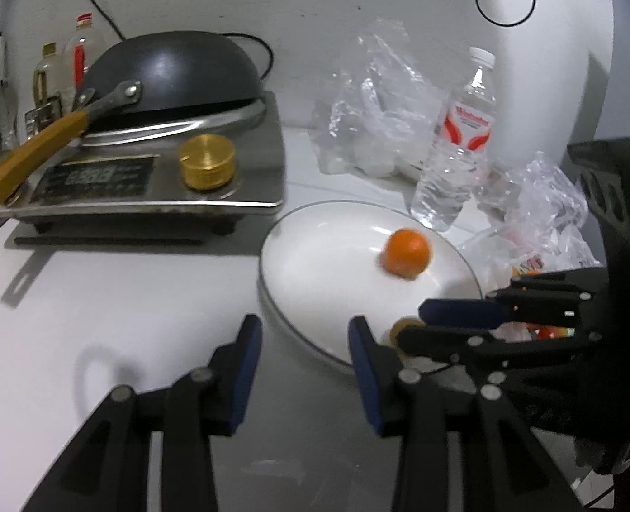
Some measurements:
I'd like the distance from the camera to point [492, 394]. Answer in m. Around 0.063 m
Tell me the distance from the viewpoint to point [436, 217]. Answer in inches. Around 12.2 in
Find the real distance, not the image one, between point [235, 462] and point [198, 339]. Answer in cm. Around 8.4 cm
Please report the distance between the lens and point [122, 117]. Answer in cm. Around 20.9 cm
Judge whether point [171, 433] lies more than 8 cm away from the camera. No
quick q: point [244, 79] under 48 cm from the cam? Yes
